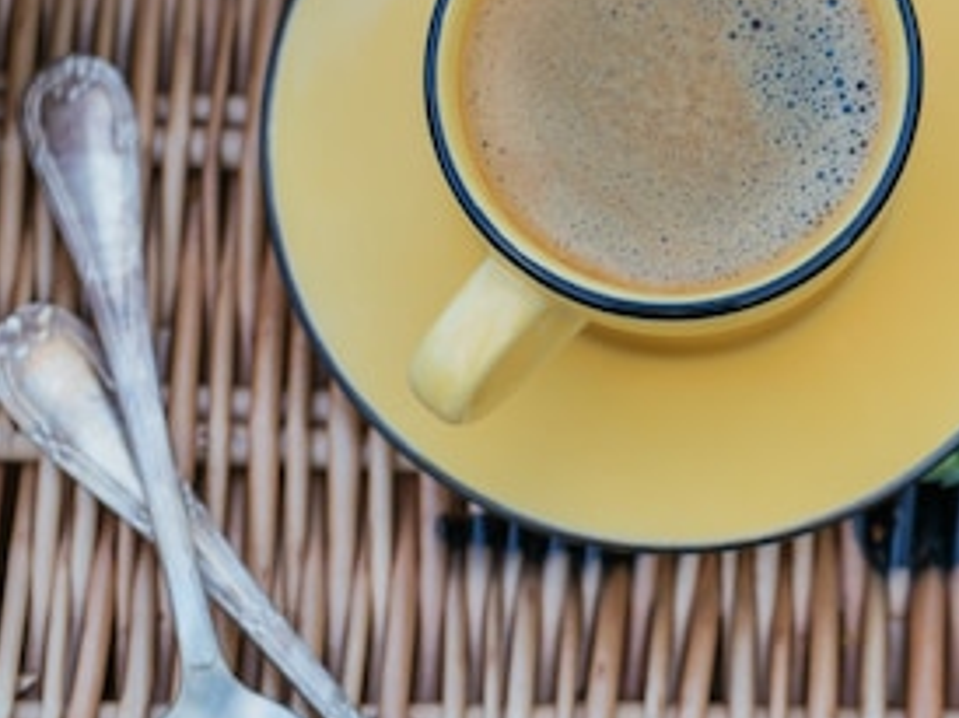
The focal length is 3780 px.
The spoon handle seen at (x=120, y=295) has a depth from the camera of fifty-seven centimetres.
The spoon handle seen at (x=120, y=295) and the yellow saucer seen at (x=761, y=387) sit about ten centimetres from each other.
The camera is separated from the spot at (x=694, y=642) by fifty-seven centimetres.
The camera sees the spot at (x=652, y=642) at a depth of fifty-seven centimetres.
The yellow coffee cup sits fifty-three centimetres from the camera.
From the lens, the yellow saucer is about fifty-four centimetres away.
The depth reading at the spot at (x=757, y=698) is fifty-seven centimetres.
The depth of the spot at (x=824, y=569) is fifty-seven centimetres.
